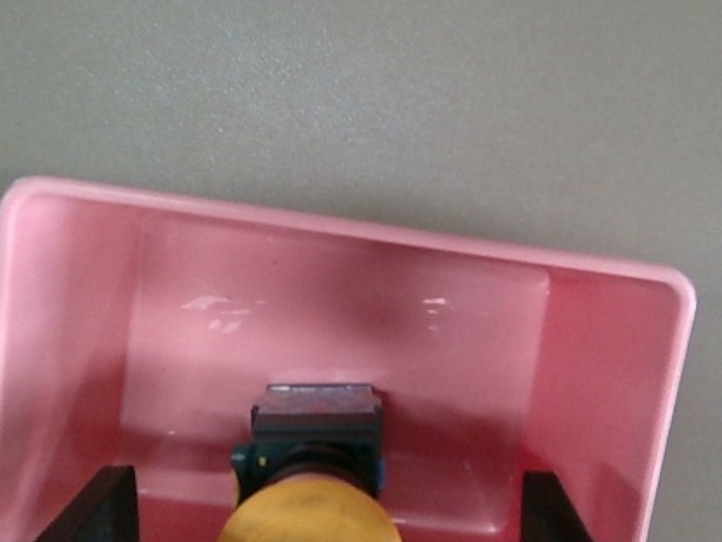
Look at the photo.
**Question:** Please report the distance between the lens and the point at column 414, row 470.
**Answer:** 8.6in

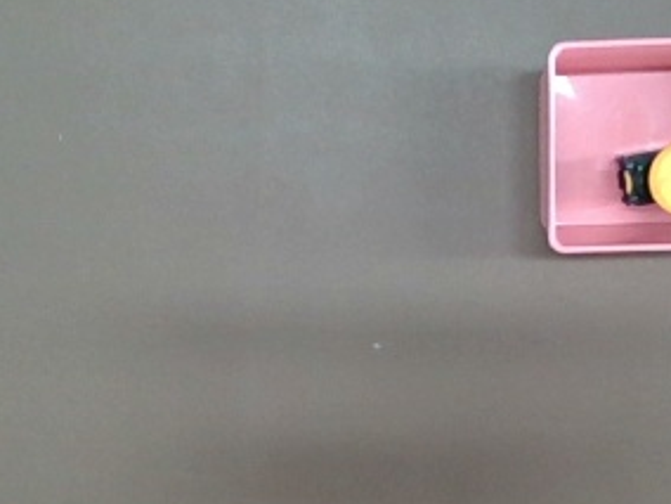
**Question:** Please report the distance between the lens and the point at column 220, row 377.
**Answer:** 22.6in

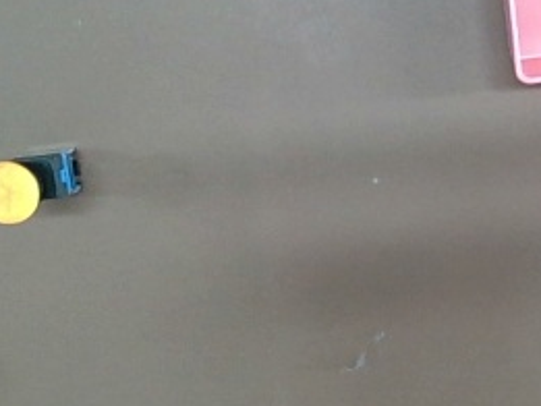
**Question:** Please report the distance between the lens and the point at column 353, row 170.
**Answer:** 21.9in

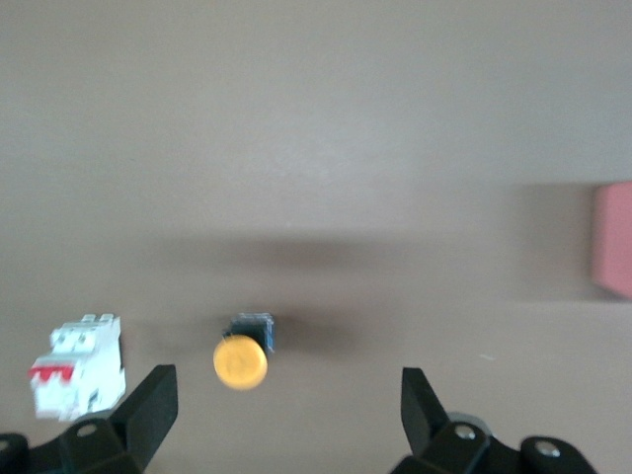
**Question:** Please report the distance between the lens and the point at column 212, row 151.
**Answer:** 13.6in

